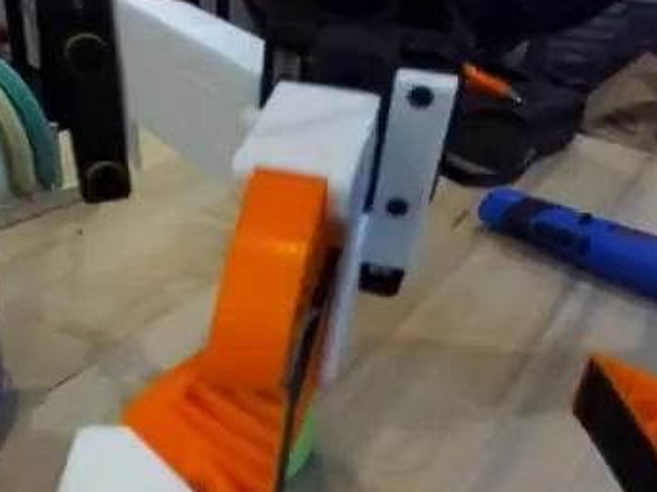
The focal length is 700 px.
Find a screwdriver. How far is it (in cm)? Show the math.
Position in the image: (642, 261)
Opposite edges: (608, 279), (629, 228)
Size in pixels = √((629 − 608)² + (279 − 228)²) = 55 px
Real size ≈ 4.4 cm
Distance from the camera = focal length × real size ÷ size in pixels = 700 × 4.4 ÷ 55 = 56.0 cm
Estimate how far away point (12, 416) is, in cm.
40.4
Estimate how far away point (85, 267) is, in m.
0.543
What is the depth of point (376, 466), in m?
0.395
